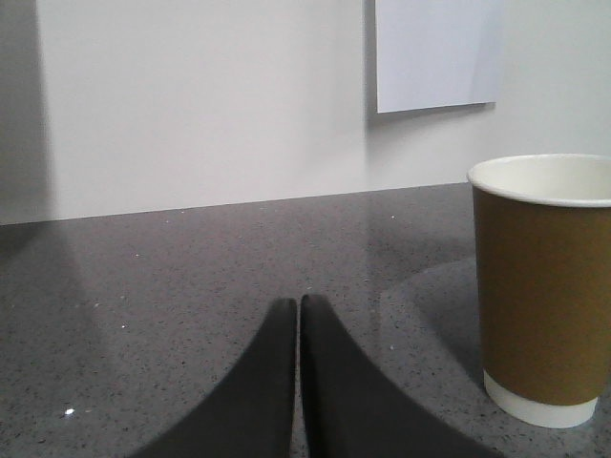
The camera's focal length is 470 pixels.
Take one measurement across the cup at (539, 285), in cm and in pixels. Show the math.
Physical size ≈ 14.8 cm
Endpoints: (539, 155), (539, 425)
Apparent size = 425 - 155 = 270 px
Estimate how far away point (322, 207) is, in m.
0.599
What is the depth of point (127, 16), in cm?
58.2
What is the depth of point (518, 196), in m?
0.221
